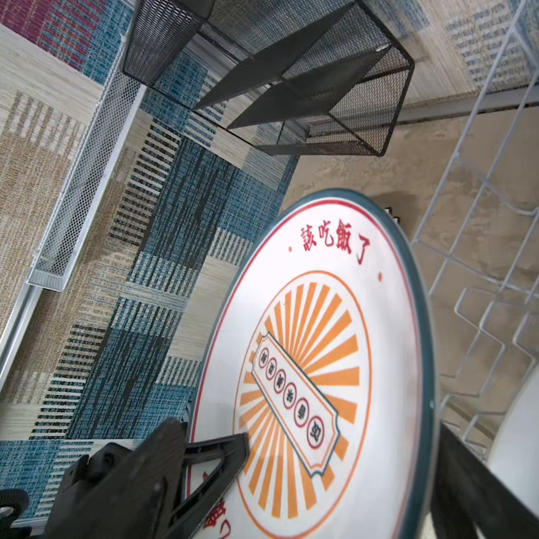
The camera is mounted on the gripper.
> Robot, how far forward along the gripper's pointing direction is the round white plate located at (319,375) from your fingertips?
0.039 meters ahead.
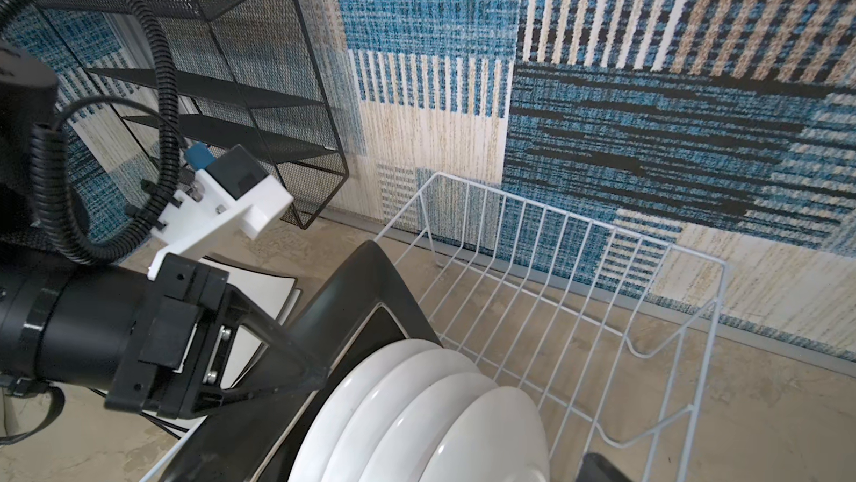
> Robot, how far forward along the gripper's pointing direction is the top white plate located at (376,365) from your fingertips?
0.126 meters ahead.
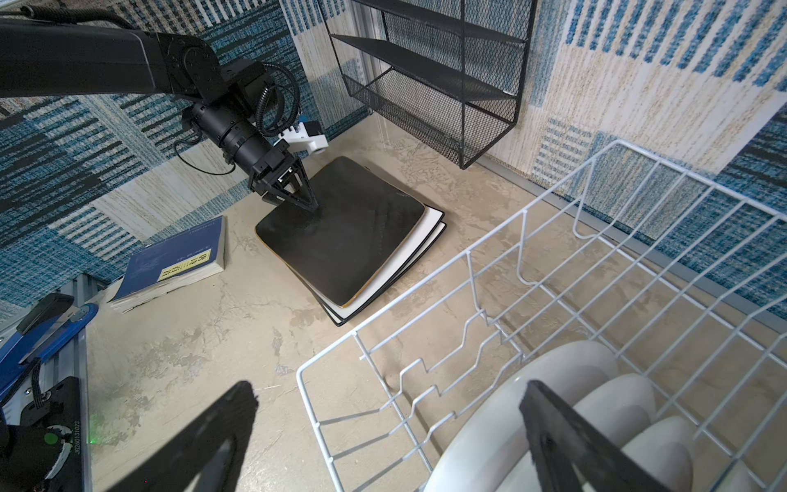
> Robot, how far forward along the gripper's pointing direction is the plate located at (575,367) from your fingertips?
0.050 meters ahead.
